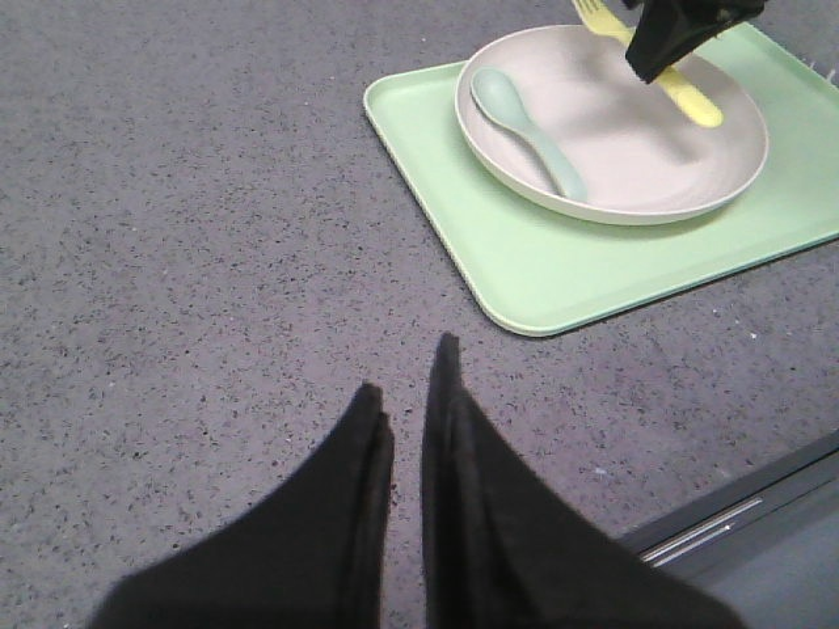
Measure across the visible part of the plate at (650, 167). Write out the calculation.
True size ≈ 21.7 cm
Edges: (457, 91), (761, 167)
Size in pixels = √((761 - 457)² + (167 - 91)²) = 313 px
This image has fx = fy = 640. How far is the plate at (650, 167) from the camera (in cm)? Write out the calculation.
Depth = focal length · true size / size in pixels = 640 · 21.7 / 313 = 44.4 cm
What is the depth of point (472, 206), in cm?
44.0
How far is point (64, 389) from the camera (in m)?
0.341
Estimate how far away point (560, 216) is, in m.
0.437
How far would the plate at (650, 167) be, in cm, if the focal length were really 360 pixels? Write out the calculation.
Depth = focal length · true size / size in pixels = 360 · 21.7 / 313 = 25.0 cm
